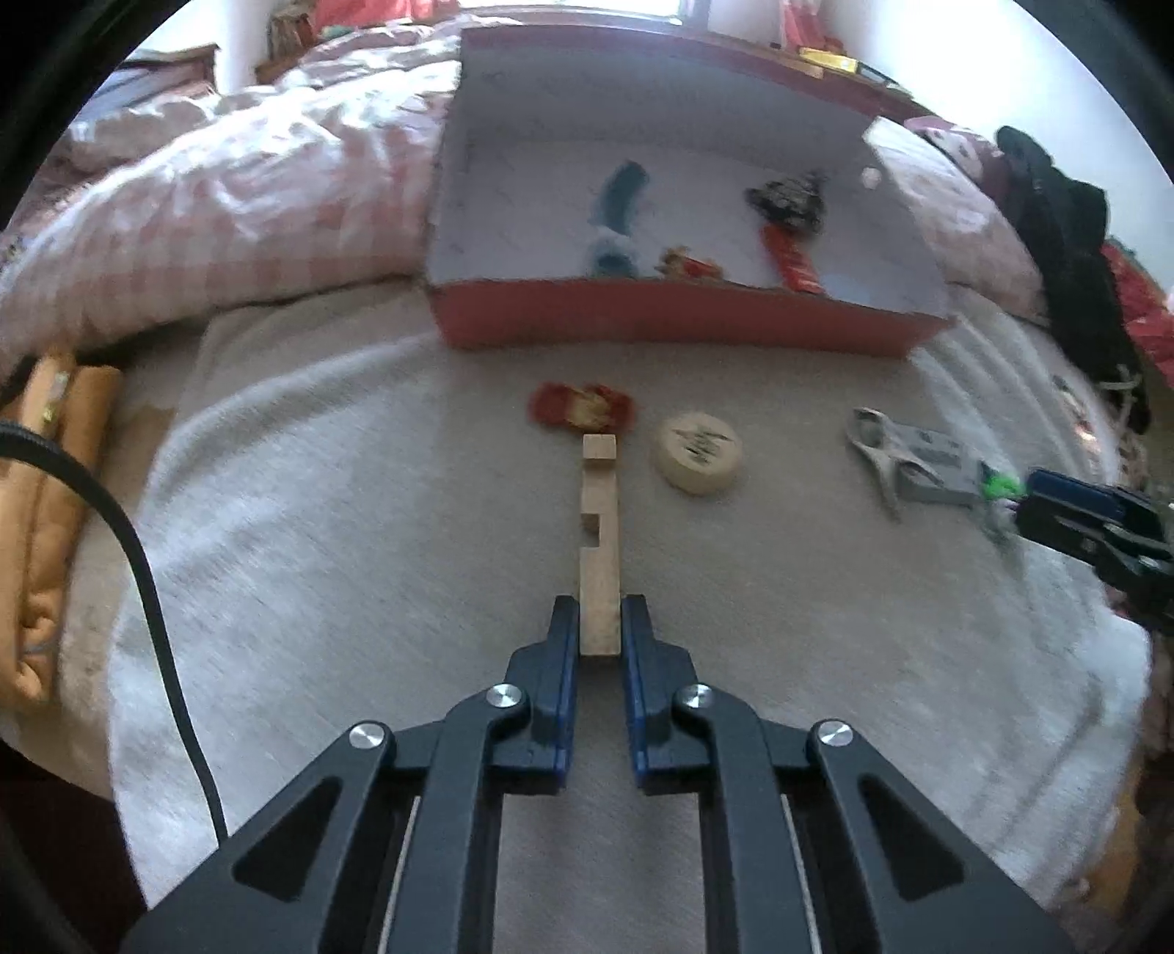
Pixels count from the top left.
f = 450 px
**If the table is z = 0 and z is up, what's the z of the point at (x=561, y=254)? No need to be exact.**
Approximately 22 mm

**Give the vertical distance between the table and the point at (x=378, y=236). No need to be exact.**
Approximately 31 mm

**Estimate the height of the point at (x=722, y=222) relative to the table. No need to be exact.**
Approximately 33 mm

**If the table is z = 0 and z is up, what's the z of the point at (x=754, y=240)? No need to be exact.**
Approximately 29 mm

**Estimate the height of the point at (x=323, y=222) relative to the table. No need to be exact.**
Approximately 46 mm

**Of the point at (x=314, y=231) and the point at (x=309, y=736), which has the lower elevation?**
The point at (x=309, y=736)

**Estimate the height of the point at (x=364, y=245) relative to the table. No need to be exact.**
Approximately 28 mm

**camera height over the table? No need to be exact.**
Approximately 131 mm

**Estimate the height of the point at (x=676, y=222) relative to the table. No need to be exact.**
Approximately 32 mm

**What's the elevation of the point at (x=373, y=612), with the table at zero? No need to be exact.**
Approximately 0 mm

